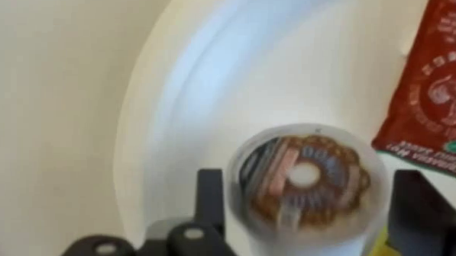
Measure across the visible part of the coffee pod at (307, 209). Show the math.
True size ≈ 4.4 cm
Edge pixels: (249, 238), (385, 171)
Size in pixels = √((385 − 249)² + (238 − 171)²) = 152 px
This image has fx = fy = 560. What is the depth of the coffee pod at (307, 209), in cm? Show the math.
Depth = focal length × true size ÷ size in pixels = 560 × 4.4 ÷ 152 = 16.2 cm
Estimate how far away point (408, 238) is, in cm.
15.3
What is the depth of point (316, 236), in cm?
15.8
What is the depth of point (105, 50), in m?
0.221
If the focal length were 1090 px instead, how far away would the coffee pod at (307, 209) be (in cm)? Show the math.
Depth = focal length × true size ÷ size in pixels = 1090 × 4.4 ÷ 152 = 31.6 cm
